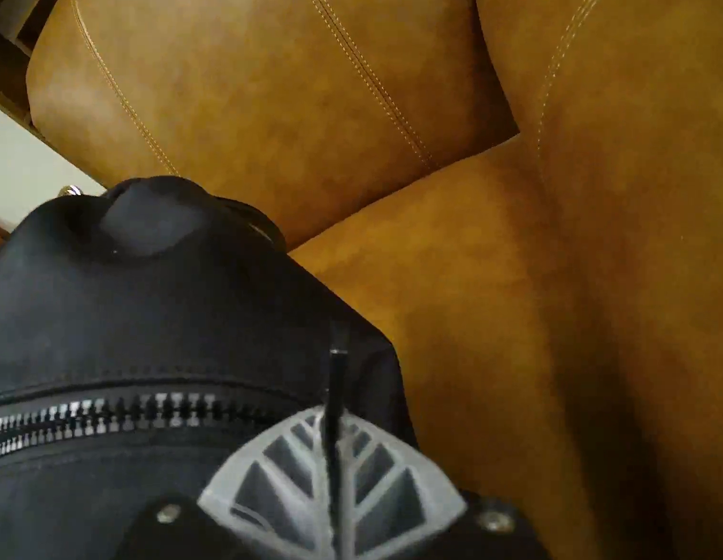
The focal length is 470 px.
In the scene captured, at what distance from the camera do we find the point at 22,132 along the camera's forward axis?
1.78 meters

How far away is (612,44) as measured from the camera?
195 mm

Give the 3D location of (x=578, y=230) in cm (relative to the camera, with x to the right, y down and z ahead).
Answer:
(10.6, -2.4, 22.6)

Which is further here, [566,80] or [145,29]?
[145,29]

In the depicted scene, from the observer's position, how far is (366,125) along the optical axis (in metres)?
0.50

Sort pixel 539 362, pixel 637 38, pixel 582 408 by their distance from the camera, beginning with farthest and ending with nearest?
pixel 539 362, pixel 582 408, pixel 637 38

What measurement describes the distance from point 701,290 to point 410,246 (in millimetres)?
273

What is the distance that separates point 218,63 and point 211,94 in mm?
36

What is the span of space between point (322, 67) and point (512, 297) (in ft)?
1.04

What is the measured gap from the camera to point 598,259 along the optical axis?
202 mm

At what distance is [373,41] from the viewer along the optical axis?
1.497ft

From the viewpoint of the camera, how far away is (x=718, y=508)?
0.389 ft

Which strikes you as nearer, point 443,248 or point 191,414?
point 191,414

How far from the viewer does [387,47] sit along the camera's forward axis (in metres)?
0.46

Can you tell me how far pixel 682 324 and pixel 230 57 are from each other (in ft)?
1.65

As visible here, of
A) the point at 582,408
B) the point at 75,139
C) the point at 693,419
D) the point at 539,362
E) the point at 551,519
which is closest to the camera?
the point at 693,419

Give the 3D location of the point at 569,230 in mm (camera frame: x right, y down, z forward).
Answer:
(110, -27, 245)

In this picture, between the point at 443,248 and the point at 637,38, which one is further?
the point at 443,248

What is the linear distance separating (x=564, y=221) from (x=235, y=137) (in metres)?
0.41

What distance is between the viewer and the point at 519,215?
35.8 cm

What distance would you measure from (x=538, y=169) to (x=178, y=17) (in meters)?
0.44

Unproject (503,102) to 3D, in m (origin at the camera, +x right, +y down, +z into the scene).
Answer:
(0.147, -0.183, 0.477)

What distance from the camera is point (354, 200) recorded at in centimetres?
55.0
